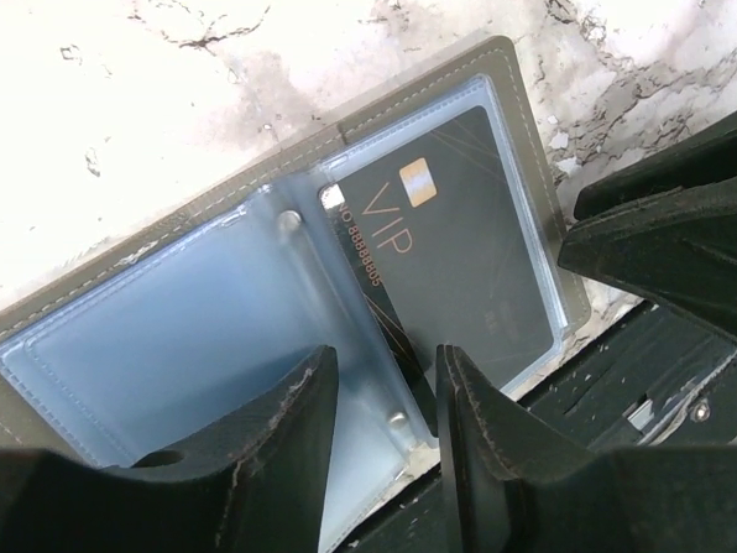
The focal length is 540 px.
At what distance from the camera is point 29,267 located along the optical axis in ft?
0.391

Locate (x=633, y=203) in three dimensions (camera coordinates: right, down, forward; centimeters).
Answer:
(7.3, -2.0, 14.2)

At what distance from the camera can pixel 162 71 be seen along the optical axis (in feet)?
0.401

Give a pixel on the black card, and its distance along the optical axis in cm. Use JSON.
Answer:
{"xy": [455, 251], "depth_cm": 15.7}

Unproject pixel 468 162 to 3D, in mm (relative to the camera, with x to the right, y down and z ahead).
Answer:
(29, -33, 153)

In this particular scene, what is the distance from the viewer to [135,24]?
0.118 metres

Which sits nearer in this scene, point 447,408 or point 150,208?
point 447,408

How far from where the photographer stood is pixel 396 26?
0.473 ft

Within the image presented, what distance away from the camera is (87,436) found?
0.129 meters

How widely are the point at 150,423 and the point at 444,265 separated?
8.8 centimetres

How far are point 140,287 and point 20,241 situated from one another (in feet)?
0.081

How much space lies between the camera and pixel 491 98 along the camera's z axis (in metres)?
0.156

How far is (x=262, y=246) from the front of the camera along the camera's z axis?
0.139 meters

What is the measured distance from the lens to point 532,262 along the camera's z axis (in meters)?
0.174

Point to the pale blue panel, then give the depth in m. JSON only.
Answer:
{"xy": [157, 345], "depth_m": 0.132}

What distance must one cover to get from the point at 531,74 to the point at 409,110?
48 millimetres

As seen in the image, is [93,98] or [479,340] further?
[479,340]

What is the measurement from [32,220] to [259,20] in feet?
0.218

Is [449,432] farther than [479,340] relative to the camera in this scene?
No
